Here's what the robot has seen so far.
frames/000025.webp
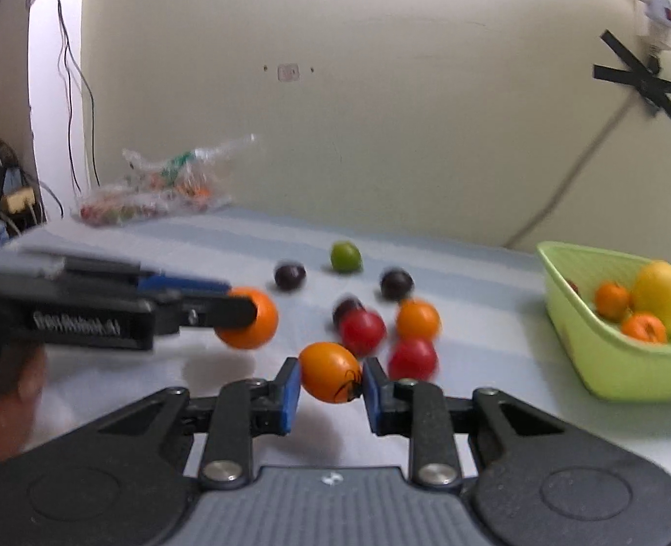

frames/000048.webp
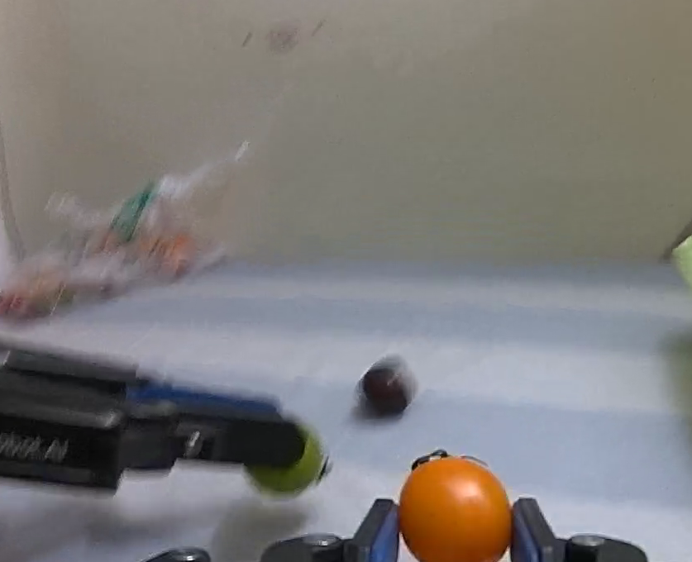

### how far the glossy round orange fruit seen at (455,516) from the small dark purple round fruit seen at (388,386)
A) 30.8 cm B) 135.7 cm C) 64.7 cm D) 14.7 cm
D)

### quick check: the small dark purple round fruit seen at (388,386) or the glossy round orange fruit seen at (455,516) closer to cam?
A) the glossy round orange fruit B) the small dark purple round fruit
A)

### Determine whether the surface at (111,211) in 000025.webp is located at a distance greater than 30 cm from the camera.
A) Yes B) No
A)

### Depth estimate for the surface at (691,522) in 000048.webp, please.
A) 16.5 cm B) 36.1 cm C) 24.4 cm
A)

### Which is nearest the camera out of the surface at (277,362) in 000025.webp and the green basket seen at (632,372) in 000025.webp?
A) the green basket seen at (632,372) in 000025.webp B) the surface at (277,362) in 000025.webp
A)

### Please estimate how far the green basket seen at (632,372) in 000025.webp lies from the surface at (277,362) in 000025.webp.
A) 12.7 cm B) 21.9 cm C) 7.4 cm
B)

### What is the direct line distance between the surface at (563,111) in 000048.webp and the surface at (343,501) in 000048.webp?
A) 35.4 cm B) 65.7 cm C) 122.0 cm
A)

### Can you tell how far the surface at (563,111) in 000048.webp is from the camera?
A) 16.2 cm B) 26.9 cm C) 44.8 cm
C)

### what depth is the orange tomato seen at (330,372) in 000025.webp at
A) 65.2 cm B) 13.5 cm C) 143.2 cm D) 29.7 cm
B)

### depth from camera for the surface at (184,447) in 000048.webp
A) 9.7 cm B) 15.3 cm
B)

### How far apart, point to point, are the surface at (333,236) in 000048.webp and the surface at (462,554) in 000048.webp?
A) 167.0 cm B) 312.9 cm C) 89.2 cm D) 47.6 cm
D)

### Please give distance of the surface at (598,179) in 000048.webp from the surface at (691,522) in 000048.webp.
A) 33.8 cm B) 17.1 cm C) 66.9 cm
A)

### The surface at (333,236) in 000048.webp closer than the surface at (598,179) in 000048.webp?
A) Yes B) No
B)

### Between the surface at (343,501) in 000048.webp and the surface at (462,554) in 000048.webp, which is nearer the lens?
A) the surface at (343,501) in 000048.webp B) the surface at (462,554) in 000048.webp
B)

